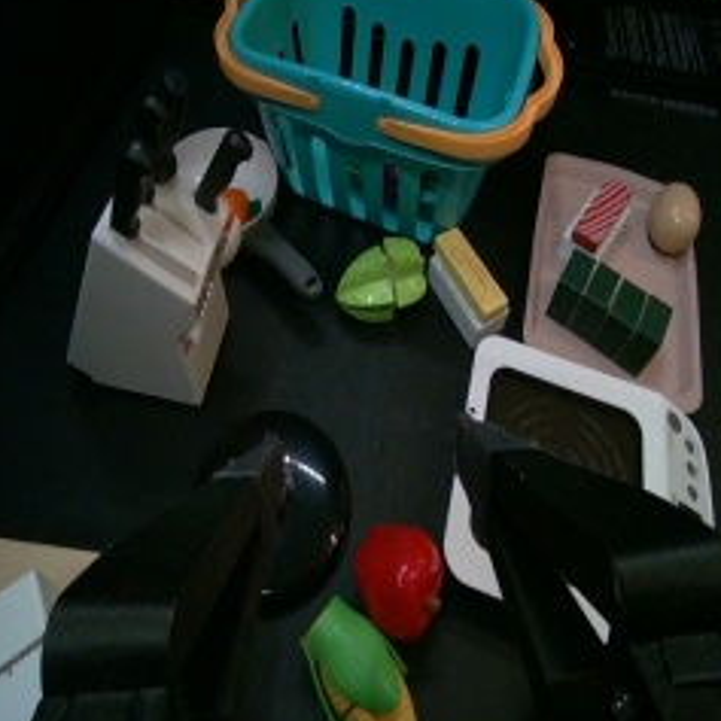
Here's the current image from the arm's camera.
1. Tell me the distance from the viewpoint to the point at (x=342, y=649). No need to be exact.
28 cm, roughly.
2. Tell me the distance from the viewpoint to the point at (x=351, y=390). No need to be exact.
40 cm, roughly.
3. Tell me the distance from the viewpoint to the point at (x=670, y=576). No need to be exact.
7 cm, roughly.
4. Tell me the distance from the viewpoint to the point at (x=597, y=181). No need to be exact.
51 cm, roughly.
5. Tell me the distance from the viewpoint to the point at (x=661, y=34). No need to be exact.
63 cm, roughly.
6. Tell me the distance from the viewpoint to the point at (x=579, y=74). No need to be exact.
59 cm, roughly.
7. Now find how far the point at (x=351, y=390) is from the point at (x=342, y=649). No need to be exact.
16 cm or so.
